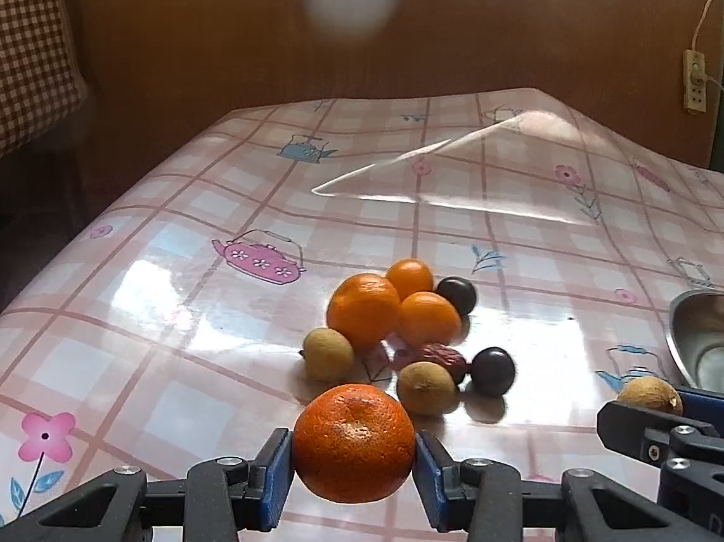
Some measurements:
The vector from the mandarin at (354,442) to the tabletop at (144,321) has a length of 6 in.
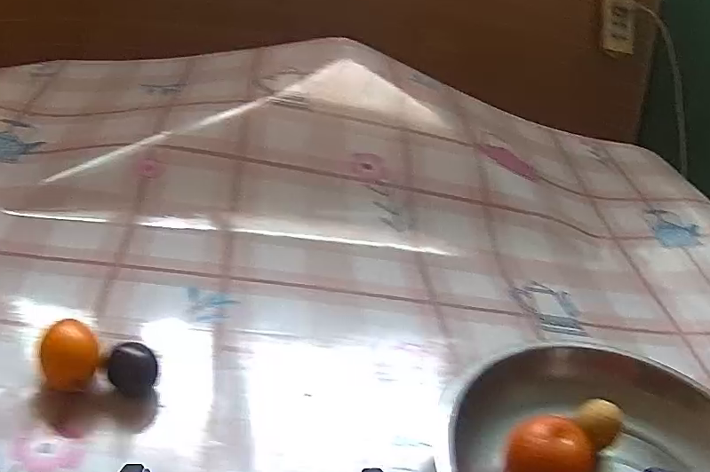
The vector from the worktop at (298,241) to the dark round fruit at (131,366) has a length of 6 in.
